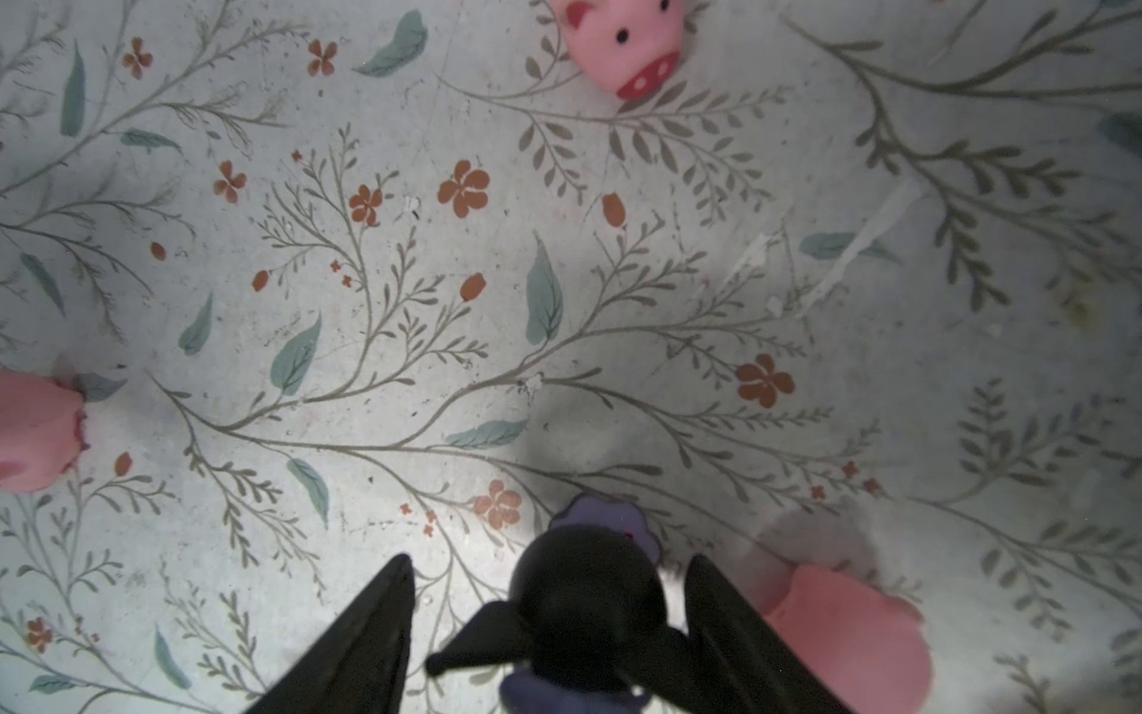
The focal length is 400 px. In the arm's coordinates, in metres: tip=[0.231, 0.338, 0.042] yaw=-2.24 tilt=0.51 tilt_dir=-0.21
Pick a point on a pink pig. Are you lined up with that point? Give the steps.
Pink pig: at (624, 35)
Going straight down, the gripper lands at: (545, 576)
Error right in the picture ≈ 0.018 m
Error up in the picture ≈ 0.121 m
Picture right, in the arm's axes = (cos(yaw), sin(yaw)) = (cos(-2.24), sin(-2.24)) = (-0.620, -0.784)
Picture up, in the arm's axes = (-sin(yaw), cos(yaw)) = (0.784, -0.620)
Move = error right × picture right + error up × picture up = 0.018 × (-0.620, -0.784) + 0.121 × (0.784, -0.620) = (0.084, -0.089) m
Goal = tip + move = (0.231, 0.338) + (0.084, -0.089) = (0.315, 0.249) m
Length of the move = √(0.084² + (-0.089)²) = 0.122 m
Lined up (within 0.02 m)? 0.122 ≥ 0.02, so no
